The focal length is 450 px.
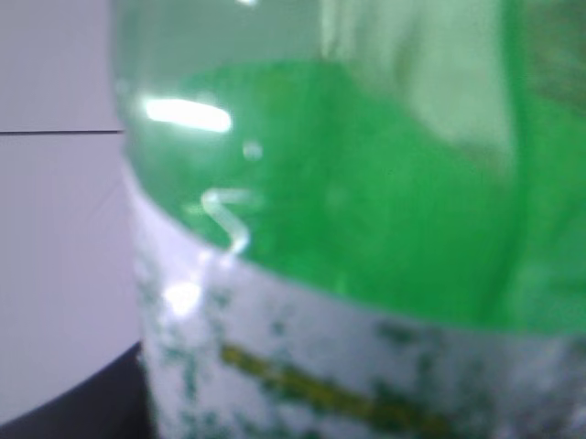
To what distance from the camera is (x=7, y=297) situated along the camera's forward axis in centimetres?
40.2

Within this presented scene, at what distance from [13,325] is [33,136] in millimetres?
177

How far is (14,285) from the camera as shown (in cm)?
40.0

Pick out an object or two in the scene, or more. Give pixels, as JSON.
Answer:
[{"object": "bottle", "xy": [366, 202]}]

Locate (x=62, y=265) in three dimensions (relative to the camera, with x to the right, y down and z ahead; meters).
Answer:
(-0.207, 0.053, 0.402)

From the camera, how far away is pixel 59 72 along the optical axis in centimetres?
35.2

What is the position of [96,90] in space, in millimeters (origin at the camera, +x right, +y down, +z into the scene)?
(-158, -92, 359)

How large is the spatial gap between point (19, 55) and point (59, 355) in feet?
0.893

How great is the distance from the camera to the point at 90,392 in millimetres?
73

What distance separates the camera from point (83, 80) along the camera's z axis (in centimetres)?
35.5

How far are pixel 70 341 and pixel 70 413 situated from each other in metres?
0.417

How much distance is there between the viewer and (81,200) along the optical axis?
1.263ft

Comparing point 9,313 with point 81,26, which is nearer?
point 81,26

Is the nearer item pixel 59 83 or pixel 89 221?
pixel 59 83

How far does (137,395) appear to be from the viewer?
0.072 metres

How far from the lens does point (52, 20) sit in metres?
0.339

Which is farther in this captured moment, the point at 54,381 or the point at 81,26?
the point at 54,381

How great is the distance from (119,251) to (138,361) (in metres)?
0.346
